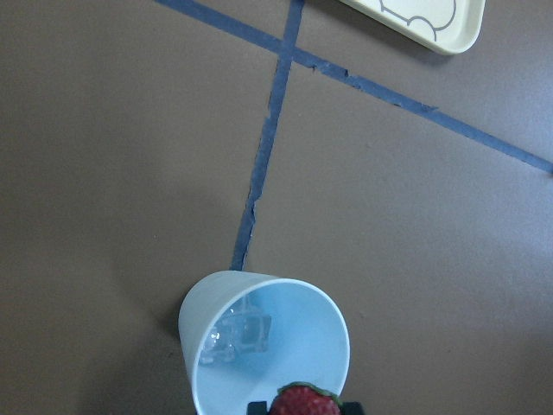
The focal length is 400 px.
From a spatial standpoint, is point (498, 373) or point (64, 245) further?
point (498, 373)

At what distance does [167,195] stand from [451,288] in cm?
24.6

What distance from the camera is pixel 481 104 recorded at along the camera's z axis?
34.4cm

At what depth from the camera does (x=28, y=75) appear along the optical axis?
0.675ft

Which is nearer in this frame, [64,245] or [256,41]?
[64,245]

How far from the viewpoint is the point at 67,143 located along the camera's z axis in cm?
21.5

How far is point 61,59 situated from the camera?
0.695ft

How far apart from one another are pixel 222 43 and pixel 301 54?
55 millimetres

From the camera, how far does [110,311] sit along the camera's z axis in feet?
0.743

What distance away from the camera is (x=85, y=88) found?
217 mm

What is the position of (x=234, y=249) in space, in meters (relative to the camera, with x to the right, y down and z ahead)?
(-0.027, 0.025, 0.256)

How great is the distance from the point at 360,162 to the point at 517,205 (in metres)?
0.179

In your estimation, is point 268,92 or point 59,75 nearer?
point 59,75

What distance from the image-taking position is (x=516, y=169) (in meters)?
0.367

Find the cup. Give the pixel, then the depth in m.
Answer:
(302, 342), 0.218 m

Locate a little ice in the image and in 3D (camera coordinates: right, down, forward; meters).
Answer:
[238, 333], at (-0.024, 0.076, 0.248)

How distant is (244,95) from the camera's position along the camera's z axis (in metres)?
0.255

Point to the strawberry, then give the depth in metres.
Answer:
[304, 401], 0.153 metres

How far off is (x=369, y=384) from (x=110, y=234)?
218mm

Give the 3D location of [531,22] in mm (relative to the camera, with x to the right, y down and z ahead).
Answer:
(236, -173, 369)
